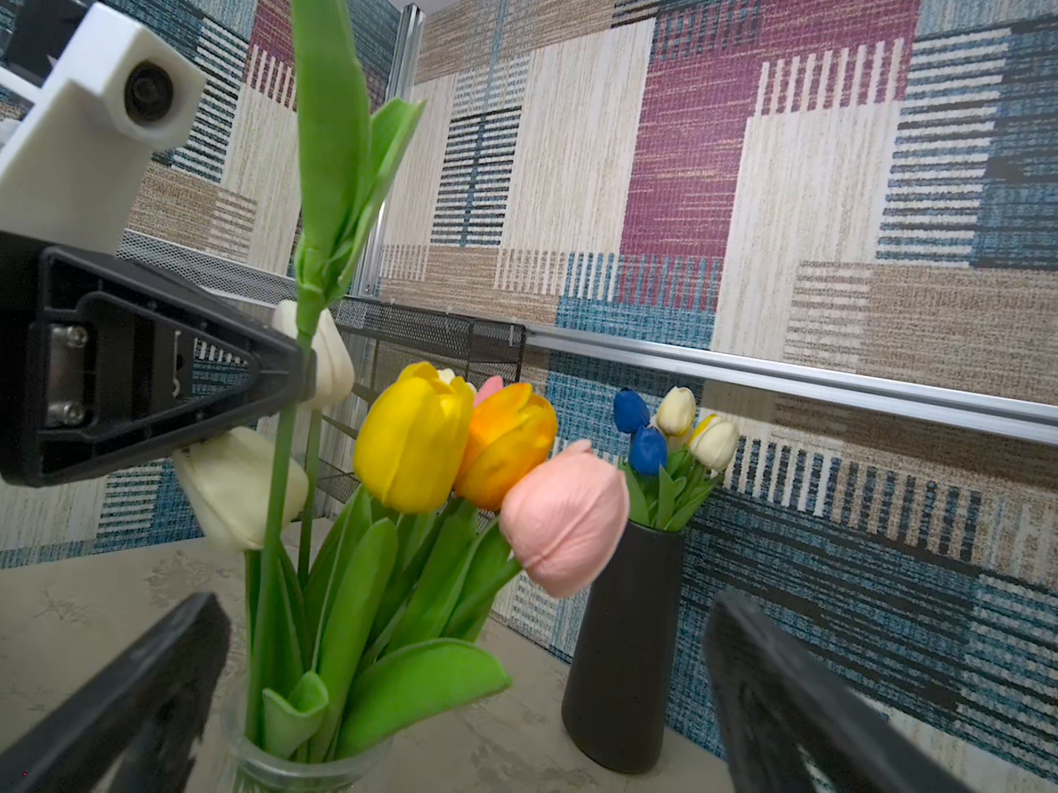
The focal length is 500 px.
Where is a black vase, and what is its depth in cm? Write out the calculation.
Location: (619, 679)
Endpoints: (578, 641), (672, 654)
Size in pixels = sqrt((672 - 578)^2 + (654 - 641)^2) = 95 px
Physical size: about 8.9 cm
Depth = focal length * physical size / size in pixels = 500 * 8.9 / 95 = 46.8 cm
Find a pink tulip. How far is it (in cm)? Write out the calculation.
Location: (564, 509)
Endpoints: (521, 565), (617, 469)
Size in pixels = sqrt((617 - 521)^2 + (565 - 469)^2) = 136 px
Physical size: about 4.4 cm
Depth = focal length * physical size / size in pixels = 500 * 4.4 / 136 = 16.2 cm
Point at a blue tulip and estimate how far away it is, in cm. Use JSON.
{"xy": [629, 408], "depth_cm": 49.3}
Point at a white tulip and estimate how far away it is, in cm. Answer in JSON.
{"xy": [223, 466], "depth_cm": 16.5}
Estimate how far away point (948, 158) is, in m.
0.487
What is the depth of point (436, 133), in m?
0.929
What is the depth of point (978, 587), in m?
0.452
